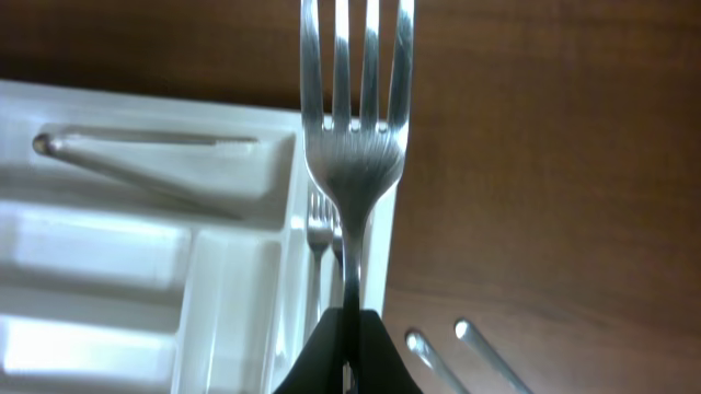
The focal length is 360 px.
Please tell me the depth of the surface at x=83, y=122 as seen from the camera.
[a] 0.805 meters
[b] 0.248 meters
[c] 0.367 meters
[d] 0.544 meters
c
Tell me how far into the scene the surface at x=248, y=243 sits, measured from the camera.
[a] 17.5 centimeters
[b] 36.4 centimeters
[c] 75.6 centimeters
b
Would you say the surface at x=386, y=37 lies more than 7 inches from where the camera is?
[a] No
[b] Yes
b
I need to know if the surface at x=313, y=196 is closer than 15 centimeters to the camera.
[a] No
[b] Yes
a
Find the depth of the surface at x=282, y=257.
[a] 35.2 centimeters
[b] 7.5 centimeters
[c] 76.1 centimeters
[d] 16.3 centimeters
a
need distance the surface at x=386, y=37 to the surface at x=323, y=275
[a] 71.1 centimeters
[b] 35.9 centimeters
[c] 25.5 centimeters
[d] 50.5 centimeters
c
